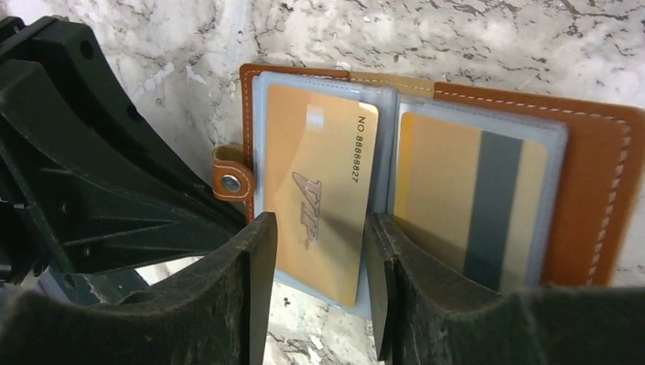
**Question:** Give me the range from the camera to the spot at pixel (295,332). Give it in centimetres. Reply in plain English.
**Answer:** Roughly 21.3 cm from the viewpoint.

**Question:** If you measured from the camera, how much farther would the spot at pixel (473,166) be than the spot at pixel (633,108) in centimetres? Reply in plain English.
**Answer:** That's about 2.4 cm.

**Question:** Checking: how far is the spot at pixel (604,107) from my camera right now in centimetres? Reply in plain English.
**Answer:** Estimated at 10.5 cm.

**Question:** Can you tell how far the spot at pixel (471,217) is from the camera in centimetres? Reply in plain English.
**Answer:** That's 13.0 cm.

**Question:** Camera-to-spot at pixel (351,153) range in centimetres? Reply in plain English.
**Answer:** It's about 14.8 cm away.

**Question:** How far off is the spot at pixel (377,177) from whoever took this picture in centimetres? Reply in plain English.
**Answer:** I'd estimate 14.7 cm.

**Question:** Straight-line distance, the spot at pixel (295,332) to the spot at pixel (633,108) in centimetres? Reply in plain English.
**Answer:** Just about 17.9 cm.

